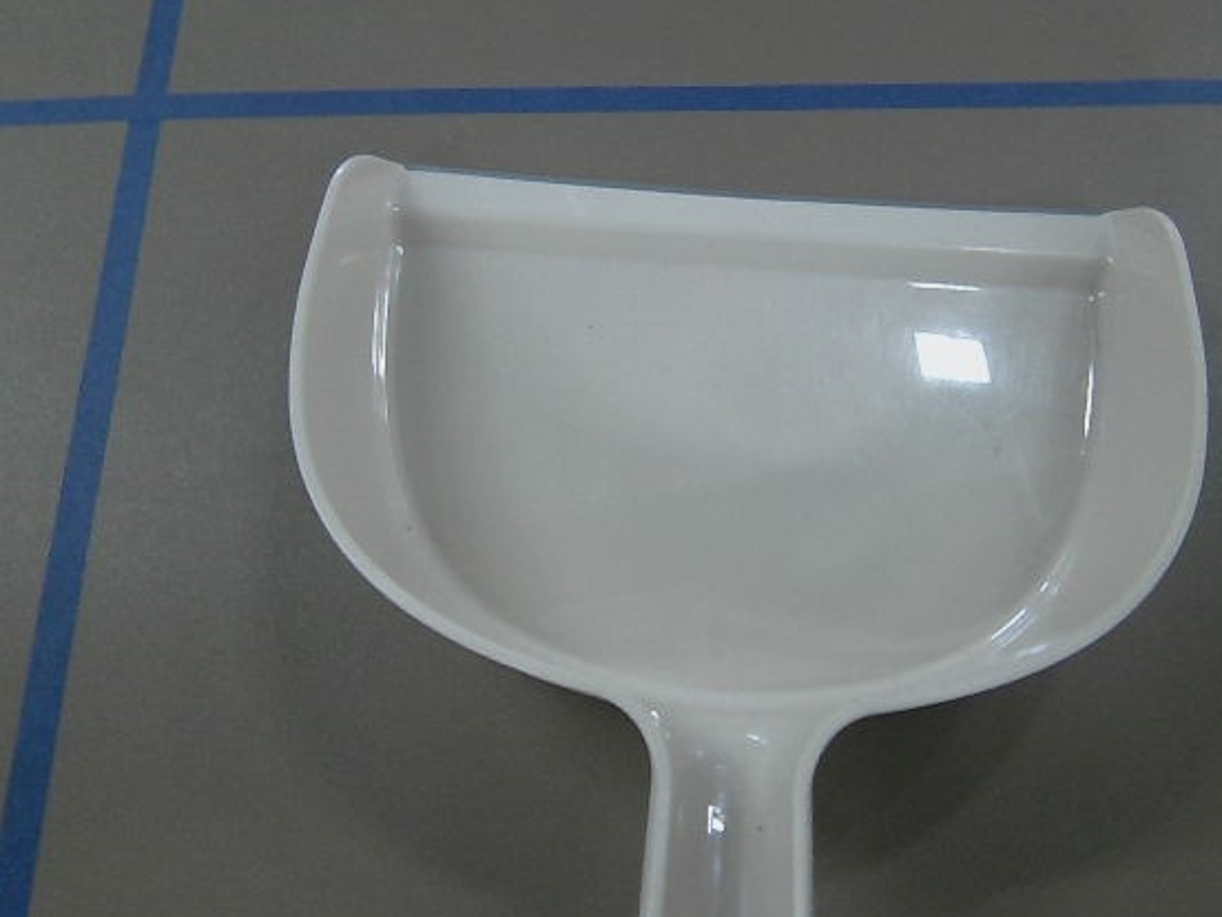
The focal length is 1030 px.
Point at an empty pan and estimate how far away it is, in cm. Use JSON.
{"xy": [753, 468], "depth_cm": 27.0}
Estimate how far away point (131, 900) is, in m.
0.24
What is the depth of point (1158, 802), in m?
0.25
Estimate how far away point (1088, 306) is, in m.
0.29
